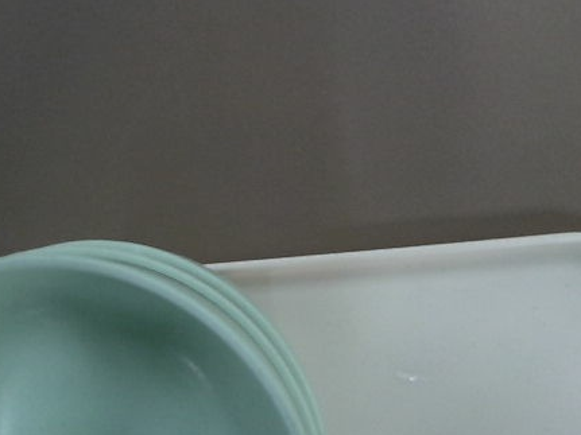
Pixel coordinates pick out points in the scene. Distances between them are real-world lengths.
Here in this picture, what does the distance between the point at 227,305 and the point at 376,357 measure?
59mm

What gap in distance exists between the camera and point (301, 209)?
237 mm

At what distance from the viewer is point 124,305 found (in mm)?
207

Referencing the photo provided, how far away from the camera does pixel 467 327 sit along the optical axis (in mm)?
230

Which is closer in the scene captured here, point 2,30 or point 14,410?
point 14,410

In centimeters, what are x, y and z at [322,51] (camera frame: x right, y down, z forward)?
(1.2, -6.2, 23.2)

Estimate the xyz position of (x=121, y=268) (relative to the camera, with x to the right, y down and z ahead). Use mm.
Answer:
(-56, 17, 205)

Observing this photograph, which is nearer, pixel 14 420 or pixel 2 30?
pixel 14 420

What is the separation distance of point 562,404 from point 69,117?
0.214 m

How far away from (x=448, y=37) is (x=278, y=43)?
62mm

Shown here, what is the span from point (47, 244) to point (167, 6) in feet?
0.350

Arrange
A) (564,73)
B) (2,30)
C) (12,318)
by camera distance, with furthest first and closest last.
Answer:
(2,30), (564,73), (12,318)

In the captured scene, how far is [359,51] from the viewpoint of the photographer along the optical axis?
0.231 m

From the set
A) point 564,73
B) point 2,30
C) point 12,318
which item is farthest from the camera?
point 2,30

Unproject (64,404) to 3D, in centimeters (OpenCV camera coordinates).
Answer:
(-7.6, 6.3, 20.8)

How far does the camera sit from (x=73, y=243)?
0.792 feet

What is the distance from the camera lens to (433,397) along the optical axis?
23.3cm

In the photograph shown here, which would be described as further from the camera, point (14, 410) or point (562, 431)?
point (562, 431)

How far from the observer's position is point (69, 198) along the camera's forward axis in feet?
0.810

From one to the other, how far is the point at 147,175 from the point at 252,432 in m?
0.104

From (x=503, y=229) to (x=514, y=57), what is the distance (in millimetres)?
62

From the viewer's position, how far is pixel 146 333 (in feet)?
0.690

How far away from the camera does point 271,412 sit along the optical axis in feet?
0.691
